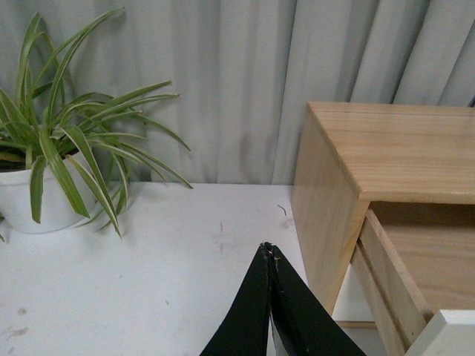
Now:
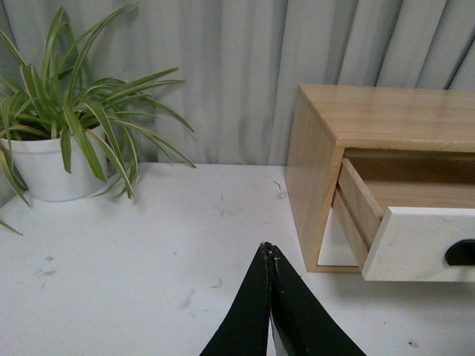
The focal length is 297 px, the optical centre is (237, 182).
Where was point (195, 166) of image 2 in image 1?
[192, 187]
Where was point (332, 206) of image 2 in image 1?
[351, 262]
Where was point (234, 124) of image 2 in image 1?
[235, 142]
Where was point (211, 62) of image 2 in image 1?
[209, 75]
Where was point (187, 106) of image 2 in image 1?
[182, 122]
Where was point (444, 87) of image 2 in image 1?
[470, 104]
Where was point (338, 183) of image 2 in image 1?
[359, 239]
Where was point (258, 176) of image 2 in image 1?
[261, 199]
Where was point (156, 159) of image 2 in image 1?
[150, 178]
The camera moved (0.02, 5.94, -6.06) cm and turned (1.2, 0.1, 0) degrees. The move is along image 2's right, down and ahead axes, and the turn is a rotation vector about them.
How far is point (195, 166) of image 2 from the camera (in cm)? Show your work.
In image 1: (192, 187)
Lens distortion: small
Without the rotation = (192, 187) rotated by (-1.2, -0.1, 0) degrees = (191, 193)
Disparity in y = 193 - 166 = 27 px
Pixels from centre = 193 - 182 = 11 px
Depth = (focal length * move down - pixels from centre * move ahead) / disparity = (297 * 5.94 - 11 * (-6.06)) / 27 = (1764.18 - (-66.66)) / 27 = 1830.84 / 27 = 67.8 cm
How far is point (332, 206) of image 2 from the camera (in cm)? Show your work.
In image 1: (351, 262)
Lens distortion: small
Without the rotation = (351, 262) rotated by (-1.2, -0.1, 0) degrees = (351, 269)
Disparity in y = 269 - 206 = 63 px
Pixels from centre = 269 - 182 = 87 px
Depth = (focal length * move down - pixels from centre * move ahead) / disparity = (297 * 5.94 - 87 * (-6.06)) / 63 = (1764.18 - (-527.22)) / 63 = 2291.4 / 63 = 36.4 cm
